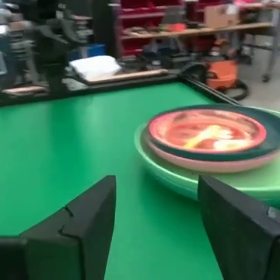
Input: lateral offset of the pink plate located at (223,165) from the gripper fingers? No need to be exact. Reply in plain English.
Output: Laterally, the pink plate located at (223,165) lies away from the gripper tips by 9 cm to the right.
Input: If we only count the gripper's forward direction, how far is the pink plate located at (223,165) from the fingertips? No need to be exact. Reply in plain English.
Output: The gripper's remaining advance to be level with the pink plate located at (223,165) is 16 cm.
